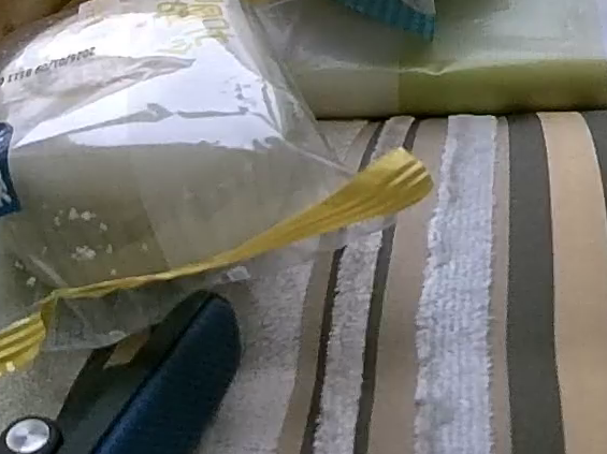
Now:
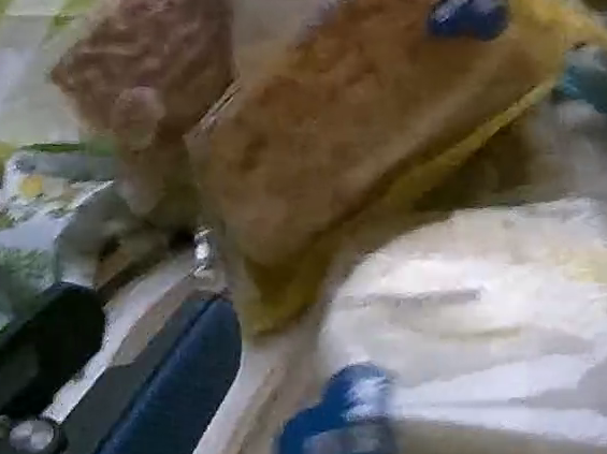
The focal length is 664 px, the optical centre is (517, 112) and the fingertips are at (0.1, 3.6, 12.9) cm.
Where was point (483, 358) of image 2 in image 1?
[90, 97]
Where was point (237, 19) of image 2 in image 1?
out of view
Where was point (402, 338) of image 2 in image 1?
[25, 101]
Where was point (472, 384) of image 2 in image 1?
[78, 117]
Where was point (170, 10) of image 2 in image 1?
out of view
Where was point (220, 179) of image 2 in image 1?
out of view
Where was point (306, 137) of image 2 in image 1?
out of view
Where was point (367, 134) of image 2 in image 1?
out of view
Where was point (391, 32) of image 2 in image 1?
out of view
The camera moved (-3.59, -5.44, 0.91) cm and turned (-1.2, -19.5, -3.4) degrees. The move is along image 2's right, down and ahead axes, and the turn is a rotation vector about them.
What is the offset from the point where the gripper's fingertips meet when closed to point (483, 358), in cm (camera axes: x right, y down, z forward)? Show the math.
Same point in image 1: (90, 97)
Lens distortion: noticeable, but triangulation still works here
Corrected for the turn = (90, 97) rotated by (1.2, 19.5, 3.4) degrees = (362, 70)
Disparity in y = 70 - 358 = -288 px
Pixels from centre = 70 - 112 = -42 px
Depth = (focal length * move down - pixels from centre * move ahead) / disparity = (664 * (-5.44) - (-42) * 0.91) / (-288) = (-3612.16 - (-38.22)) / (-288) = -3573.94 / (-288) = 12.4 cm
Right of the camera ≈ -0.7 cm
Down from the camera ≈ 4.9 cm
Offset = (right, down, depth) - fingertips = (-0.7, 4.9, 12.4) - (0.1, 3.6, 12.9) = (-0.8, 1.3, -0.5) cm
Is that point where the fingertips would close? maybe
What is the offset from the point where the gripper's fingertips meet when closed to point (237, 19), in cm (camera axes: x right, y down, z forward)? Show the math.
Same point in image 1: out of view, so can't triangulate
Depth by eye ≈ 18.4 cm
Right of the camera ≈ -8.3 cm
Down from the camera ≈ -2.8 cm
Offset = (right, down, depth) - fingertips = (-8.3, -2.8, 18.4) - (0.1, 3.6, 12.9) = (-8.4, -6.4, 5.5) cm
Is that point where the fingertips would close? no
